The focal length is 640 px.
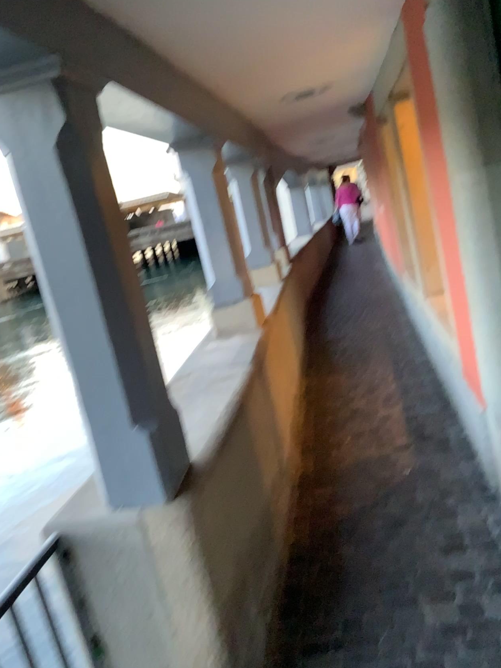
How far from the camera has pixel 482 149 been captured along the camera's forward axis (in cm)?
230

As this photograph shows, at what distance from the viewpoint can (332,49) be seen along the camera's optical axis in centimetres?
347

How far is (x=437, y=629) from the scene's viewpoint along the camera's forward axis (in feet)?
6.63

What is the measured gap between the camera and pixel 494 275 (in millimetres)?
2488

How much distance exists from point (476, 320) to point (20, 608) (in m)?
1.98

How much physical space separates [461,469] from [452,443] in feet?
0.98

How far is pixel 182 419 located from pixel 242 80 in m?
1.99

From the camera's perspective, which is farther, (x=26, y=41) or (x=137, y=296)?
(x=137, y=296)

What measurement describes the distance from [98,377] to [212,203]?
2201 mm

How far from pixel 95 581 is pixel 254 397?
38.6 inches

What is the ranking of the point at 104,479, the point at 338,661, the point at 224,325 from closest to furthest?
the point at 104,479
the point at 338,661
the point at 224,325

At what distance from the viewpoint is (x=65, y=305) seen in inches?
65.0

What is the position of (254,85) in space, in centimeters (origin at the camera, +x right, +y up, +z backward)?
(2, 141, -365)

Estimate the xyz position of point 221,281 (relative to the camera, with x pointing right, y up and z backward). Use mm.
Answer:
(-168, 309, -3734)

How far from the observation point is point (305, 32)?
9.76 ft

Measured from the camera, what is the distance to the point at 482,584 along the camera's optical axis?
217 cm

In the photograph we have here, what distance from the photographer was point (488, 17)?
2.19 metres

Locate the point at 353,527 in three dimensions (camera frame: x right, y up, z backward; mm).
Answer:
(436, -815, -2715)

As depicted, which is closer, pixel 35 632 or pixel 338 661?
pixel 35 632

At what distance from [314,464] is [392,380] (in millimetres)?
1176

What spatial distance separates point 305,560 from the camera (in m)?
2.58

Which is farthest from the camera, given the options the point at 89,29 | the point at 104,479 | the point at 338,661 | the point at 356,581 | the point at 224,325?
the point at 224,325

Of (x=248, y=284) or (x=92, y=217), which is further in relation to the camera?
(x=248, y=284)
